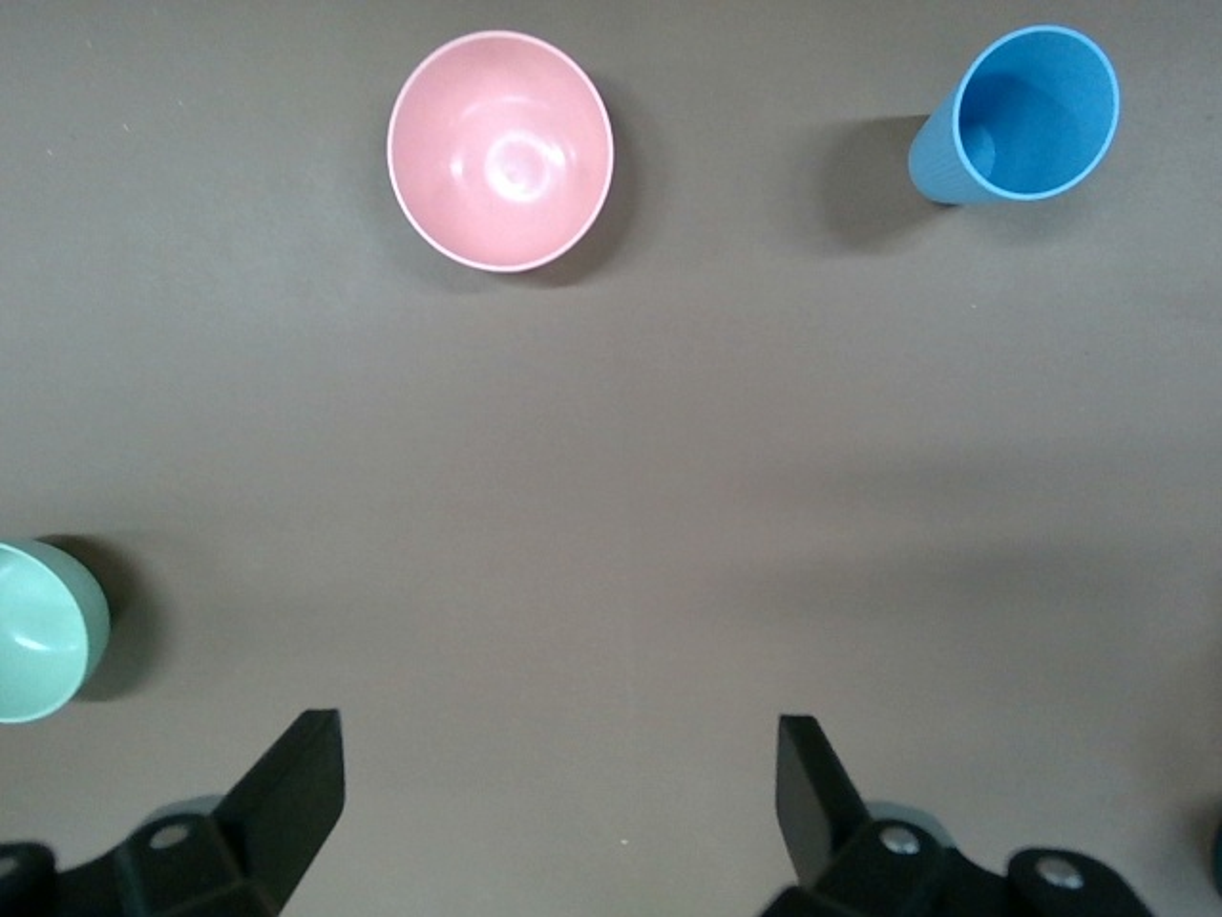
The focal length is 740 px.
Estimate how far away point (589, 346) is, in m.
0.508
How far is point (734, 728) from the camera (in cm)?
55.2
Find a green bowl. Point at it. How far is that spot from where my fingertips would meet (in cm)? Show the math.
Where the fingertips would meet: at (567, 730), depth: about 16.4 cm
Green bowl: at (39, 633), depth: about 55.2 cm
Forward = object depth - fingertip depth = 55.2 - 16.4 = 38.8 cm
Right of the fingertips: about -42.4 cm
Down from the fingertips: about 7.0 cm
Distance = sqrt(forward^2 + right^2 + down^2) = sqrt(38.8^2 + (-42.4)^2 + 7.0^2) = 57.9 cm
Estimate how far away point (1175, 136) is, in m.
0.468
